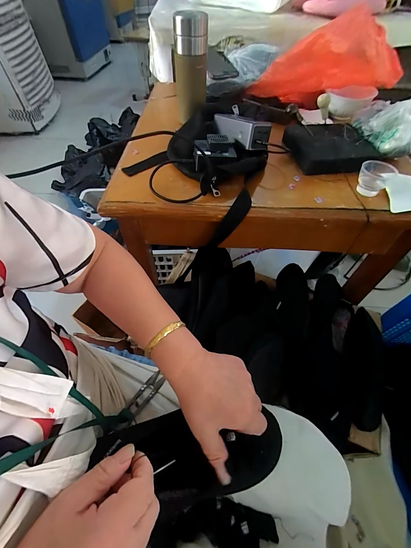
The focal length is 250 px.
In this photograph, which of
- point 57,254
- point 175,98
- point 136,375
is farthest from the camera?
point 175,98

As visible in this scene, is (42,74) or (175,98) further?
(42,74)

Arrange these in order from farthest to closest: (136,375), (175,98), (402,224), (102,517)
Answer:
(175,98) > (402,224) > (136,375) > (102,517)

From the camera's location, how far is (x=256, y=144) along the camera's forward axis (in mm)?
478

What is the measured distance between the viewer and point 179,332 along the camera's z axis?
299 millimetres

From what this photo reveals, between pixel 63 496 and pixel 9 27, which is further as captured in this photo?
pixel 9 27

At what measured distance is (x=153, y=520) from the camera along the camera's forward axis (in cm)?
21.4

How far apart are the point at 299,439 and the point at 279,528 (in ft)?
0.524

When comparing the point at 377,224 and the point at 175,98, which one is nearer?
the point at 377,224

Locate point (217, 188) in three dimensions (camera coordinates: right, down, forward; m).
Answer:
(0.022, -0.159, 0.458)

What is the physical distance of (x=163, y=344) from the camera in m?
0.287

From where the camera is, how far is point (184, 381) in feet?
0.897

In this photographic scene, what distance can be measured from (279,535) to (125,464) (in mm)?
312

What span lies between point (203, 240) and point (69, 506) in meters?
0.412

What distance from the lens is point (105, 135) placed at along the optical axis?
1474 mm

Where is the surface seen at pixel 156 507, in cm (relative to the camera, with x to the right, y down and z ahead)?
(-4.3, 20.1, 21.8)

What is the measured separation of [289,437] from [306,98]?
74.6 centimetres

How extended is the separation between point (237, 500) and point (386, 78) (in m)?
0.819

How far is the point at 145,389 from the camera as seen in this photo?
1.258ft

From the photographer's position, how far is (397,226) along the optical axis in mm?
454

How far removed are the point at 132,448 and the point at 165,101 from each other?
82.1 cm

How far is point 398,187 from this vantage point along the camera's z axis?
1.487 feet

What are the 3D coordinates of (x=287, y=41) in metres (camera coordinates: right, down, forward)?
(0.260, -0.745, 0.798)
